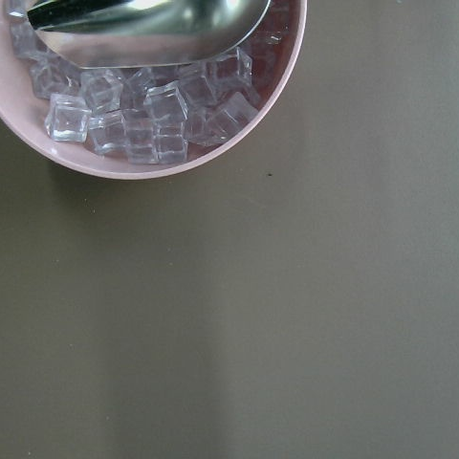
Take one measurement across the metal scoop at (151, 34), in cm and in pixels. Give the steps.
Actual span: about 13.0 cm
Opposite edges: (37, 34), (249, 34)
Span in pixels = 249 - 37 = 212 px
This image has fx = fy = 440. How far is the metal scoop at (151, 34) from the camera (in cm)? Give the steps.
Depth = focal length * actual span / span in pixels = 440 * 13.0 / 212 = 27.0 cm
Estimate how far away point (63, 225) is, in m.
0.355
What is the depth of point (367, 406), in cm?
34.3
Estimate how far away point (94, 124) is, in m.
0.294
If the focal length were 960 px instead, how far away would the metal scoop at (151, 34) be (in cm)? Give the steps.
Depth = focal length * actual span / span in pixels = 960 * 13.0 / 212 = 58.9 cm
